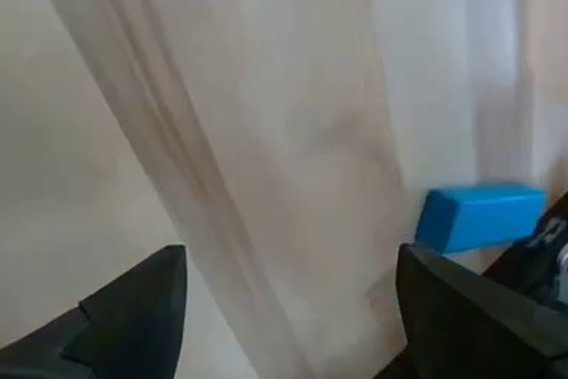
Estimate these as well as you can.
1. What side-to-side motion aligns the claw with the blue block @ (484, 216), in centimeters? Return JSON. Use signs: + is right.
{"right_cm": 9.2}
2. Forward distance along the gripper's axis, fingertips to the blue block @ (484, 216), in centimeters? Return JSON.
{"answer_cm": 9.2}
